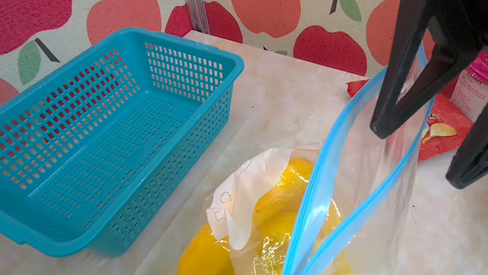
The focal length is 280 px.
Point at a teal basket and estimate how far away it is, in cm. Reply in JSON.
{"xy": [71, 165], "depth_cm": 45.1}
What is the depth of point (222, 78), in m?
0.48
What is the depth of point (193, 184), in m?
0.43
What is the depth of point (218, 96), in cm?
39.3
